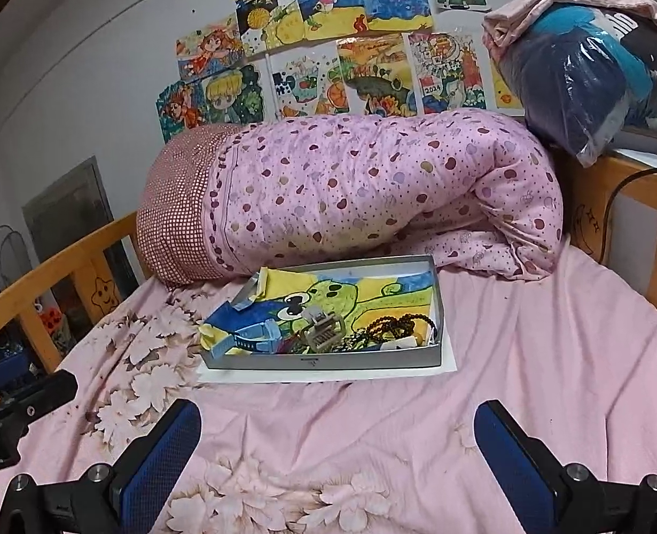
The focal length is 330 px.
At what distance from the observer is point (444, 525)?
18.9 cm

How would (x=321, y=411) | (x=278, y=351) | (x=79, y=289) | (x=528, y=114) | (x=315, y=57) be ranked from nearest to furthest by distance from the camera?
(x=321, y=411), (x=278, y=351), (x=528, y=114), (x=79, y=289), (x=315, y=57)

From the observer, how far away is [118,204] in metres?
1.441

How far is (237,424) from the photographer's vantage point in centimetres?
35.0

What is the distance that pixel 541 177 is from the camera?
1.446ft

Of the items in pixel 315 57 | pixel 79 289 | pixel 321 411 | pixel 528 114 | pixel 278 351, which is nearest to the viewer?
pixel 321 411

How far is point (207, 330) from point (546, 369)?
48.2 centimetres

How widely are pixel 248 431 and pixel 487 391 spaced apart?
27.6cm

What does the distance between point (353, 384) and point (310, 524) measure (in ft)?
0.611

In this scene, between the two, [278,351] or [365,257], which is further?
[365,257]

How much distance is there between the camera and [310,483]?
0.264m

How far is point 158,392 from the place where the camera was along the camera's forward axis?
428 millimetres

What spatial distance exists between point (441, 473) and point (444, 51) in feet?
4.452

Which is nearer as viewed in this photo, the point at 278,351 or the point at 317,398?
the point at 317,398

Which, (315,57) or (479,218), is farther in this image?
(315,57)

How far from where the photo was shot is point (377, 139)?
23.90 inches

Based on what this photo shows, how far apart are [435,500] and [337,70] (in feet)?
4.359

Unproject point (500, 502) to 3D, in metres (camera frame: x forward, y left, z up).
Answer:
(0.190, -0.142, -0.187)

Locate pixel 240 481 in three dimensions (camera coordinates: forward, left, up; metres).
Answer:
(0.274, 0.093, -0.215)

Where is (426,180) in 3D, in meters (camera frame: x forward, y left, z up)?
(0.503, -0.156, 0.143)

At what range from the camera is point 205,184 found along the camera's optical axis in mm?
692

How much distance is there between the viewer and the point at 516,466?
0.068m

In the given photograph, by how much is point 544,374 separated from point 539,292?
0.188 m
